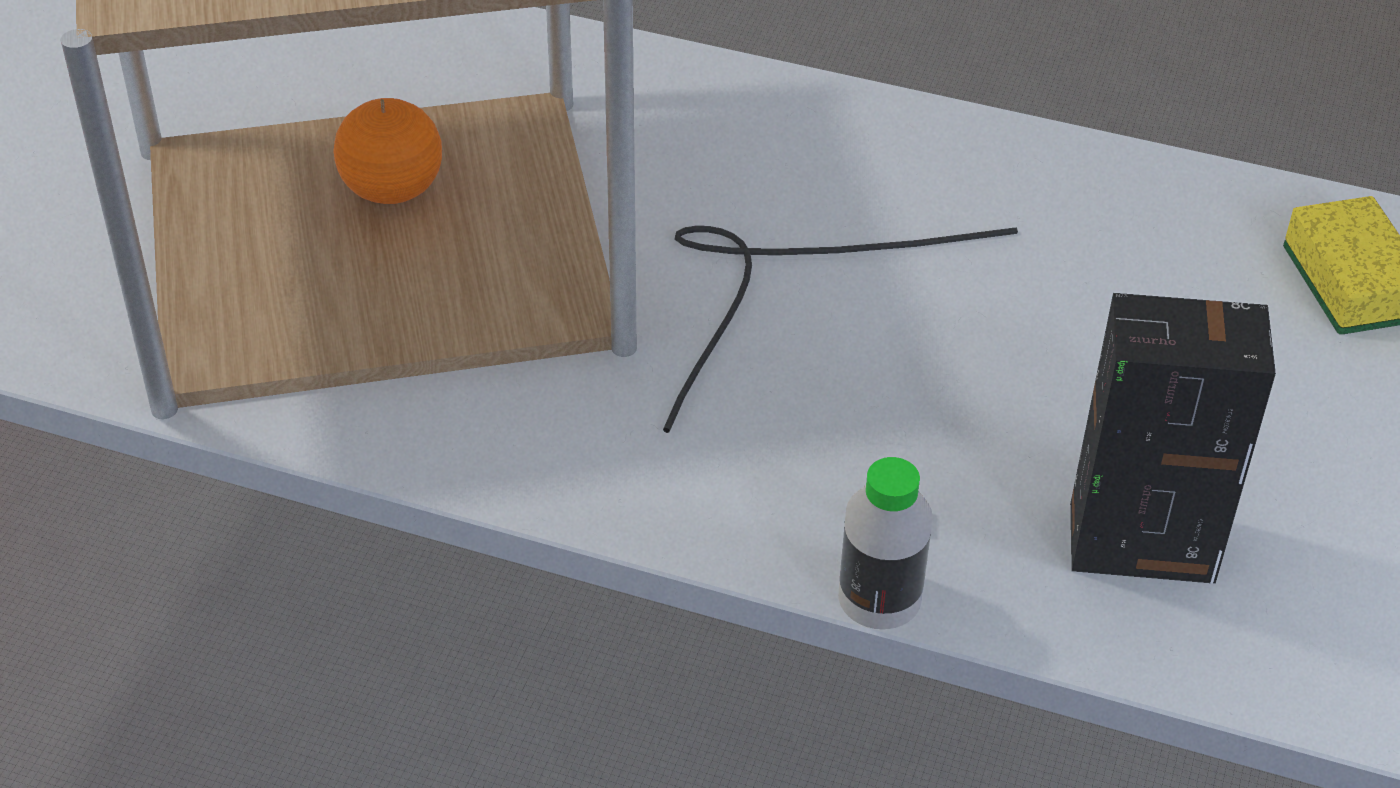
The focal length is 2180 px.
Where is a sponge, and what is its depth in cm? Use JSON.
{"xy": [1348, 262], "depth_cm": 147.0}
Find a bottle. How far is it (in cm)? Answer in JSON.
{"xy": [885, 547], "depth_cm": 124.0}
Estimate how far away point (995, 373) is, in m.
1.444
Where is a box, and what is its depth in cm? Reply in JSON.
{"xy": [1169, 436], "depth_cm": 123.4}
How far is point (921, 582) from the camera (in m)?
1.282
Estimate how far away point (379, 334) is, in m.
1.445
